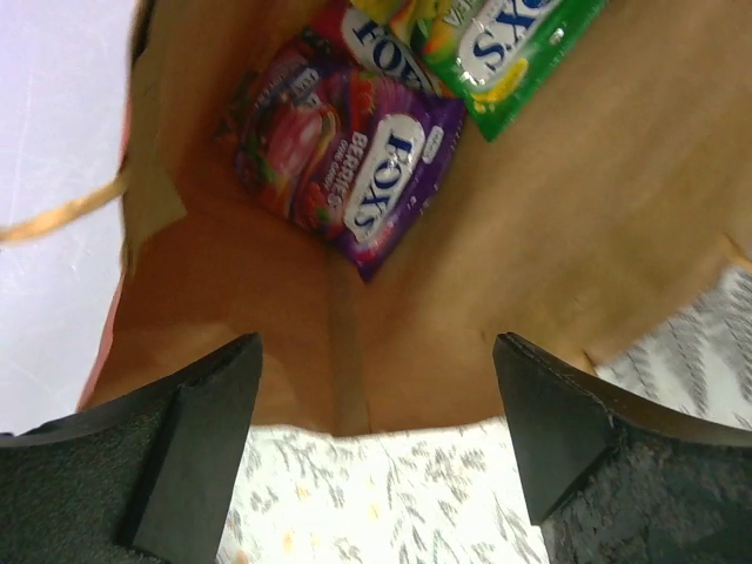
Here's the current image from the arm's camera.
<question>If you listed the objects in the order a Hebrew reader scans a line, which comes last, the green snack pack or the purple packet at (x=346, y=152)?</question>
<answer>The purple packet.</answer>
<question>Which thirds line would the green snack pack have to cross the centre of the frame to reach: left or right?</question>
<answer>Left.</answer>
